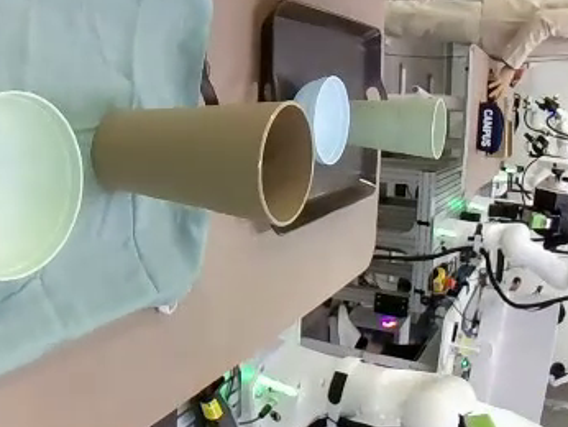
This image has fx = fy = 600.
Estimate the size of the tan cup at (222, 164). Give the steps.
True size ≈ 17.0 cm
Edges: (94, 164), (312, 164)
Apparent size = 312 − 94 = 218 px
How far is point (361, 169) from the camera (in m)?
0.999
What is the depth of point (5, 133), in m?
0.370
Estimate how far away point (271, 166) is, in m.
0.450
